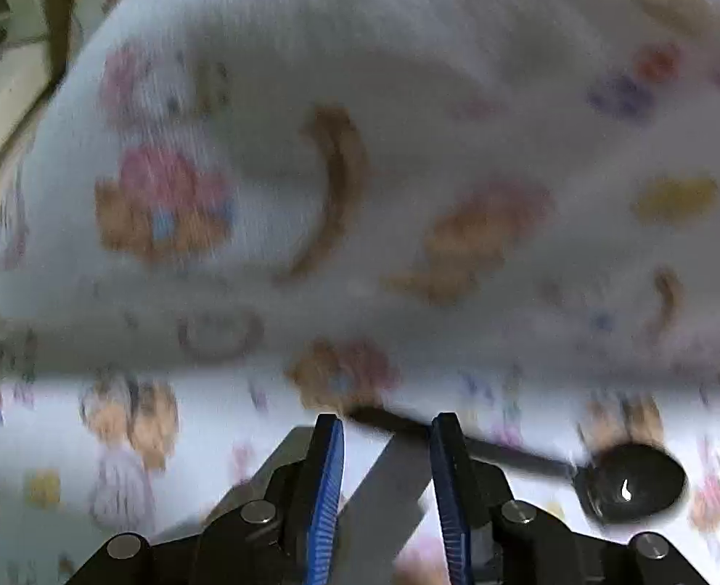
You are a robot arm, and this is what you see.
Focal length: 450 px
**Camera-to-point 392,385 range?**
0.128 metres

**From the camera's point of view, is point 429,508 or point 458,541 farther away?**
point 429,508

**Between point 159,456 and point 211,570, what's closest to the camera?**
point 211,570

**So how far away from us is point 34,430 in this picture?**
0.113 metres

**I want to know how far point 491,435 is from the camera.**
0.122 metres

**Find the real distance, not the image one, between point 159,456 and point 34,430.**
0.049 metres

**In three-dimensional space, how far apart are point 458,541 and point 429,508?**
0.042 metres

